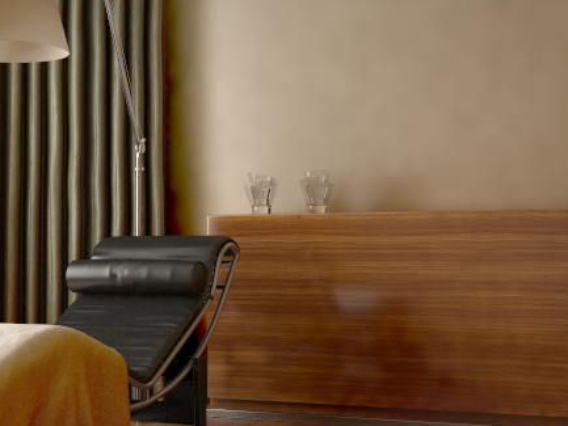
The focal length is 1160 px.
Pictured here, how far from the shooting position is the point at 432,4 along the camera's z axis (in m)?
5.23

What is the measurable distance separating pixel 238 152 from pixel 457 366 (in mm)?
1582

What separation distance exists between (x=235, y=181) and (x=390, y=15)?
3.55 feet

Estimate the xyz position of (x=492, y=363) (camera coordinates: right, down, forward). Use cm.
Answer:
(83, 60, 463)

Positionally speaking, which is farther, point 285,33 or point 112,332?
point 285,33

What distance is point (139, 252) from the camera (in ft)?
15.1

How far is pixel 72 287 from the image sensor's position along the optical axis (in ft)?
14.9

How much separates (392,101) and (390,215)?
0.70m

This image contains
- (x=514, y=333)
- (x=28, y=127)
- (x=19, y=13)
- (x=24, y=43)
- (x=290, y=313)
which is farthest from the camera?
(x=28, y=127)

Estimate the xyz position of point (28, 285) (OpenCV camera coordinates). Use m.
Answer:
(-1.18, 0.33, 5.34)

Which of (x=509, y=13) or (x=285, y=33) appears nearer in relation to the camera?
(x=509, y=13)

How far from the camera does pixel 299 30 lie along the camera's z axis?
5.48 meters

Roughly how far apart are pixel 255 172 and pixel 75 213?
0.87 metres

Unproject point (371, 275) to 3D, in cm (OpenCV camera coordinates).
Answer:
(37, 26, 484)

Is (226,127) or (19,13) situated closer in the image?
(19,13)

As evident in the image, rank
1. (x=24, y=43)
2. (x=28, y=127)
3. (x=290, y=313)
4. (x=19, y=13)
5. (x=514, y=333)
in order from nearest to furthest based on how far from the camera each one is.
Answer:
1. (x=19, y=13)
2. (x=24, y=43)
3. (x=514, y=333)
4. (x=290, y=313)
5. (x=28, y=127)

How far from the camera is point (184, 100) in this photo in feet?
18.8

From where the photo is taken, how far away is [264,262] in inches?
198

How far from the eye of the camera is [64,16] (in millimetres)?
5464

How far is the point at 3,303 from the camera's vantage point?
530cm

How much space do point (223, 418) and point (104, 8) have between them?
1.99 meters

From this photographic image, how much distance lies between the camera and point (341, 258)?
4.90m

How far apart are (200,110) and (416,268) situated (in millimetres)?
1510
